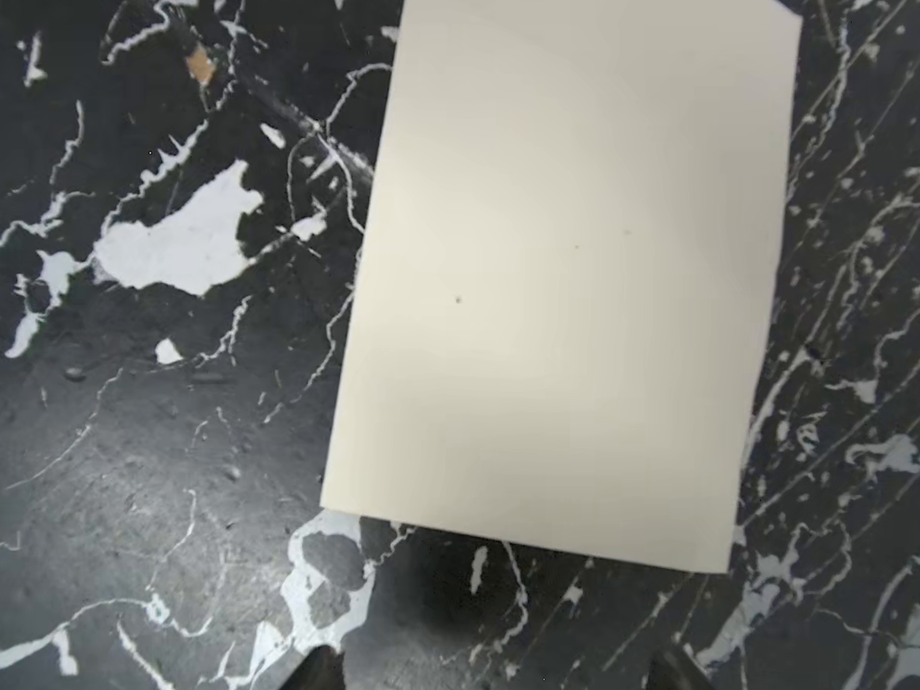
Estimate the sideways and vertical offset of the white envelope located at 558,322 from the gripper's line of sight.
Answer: right by 14 millimeters, up by 38 millimeters
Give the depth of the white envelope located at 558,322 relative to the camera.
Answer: approx. 135 millimeters
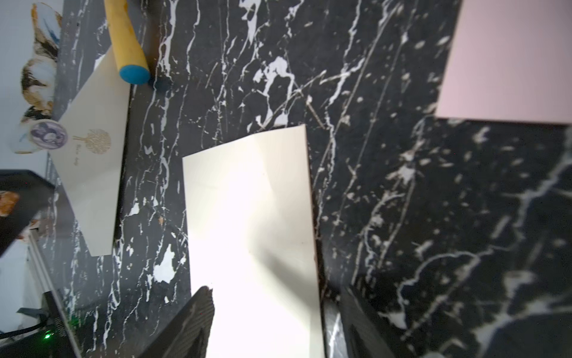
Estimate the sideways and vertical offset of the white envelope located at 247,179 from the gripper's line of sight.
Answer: left by 21 millimeters, up by 30 millimeters
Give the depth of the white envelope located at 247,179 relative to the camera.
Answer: approx. 131 millimeters
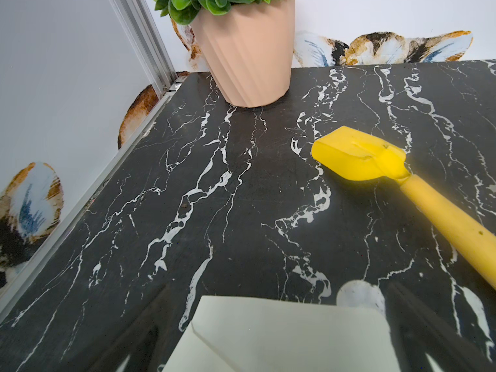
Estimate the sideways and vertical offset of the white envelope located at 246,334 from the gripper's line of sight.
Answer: left by 23 millimeters, down by 69 millimeters
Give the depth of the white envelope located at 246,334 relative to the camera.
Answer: approx. 146 millimeters
